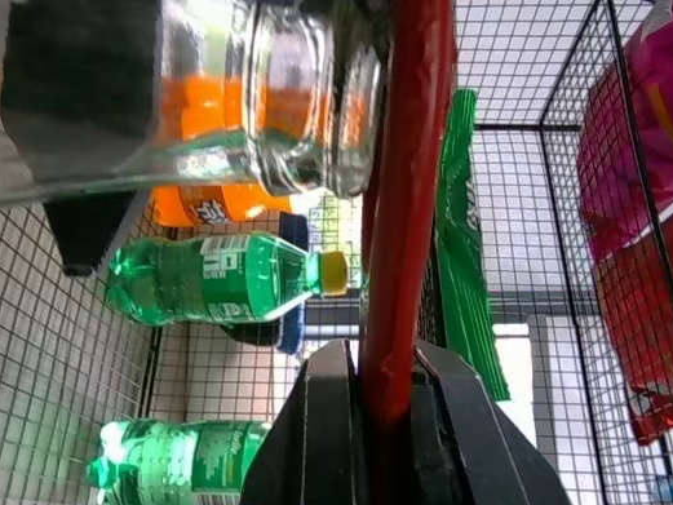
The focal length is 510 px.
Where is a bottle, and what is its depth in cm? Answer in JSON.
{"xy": [229, 278], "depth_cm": 29.5}
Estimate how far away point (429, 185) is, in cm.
5.9
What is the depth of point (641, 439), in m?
0.328
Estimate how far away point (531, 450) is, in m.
0.064
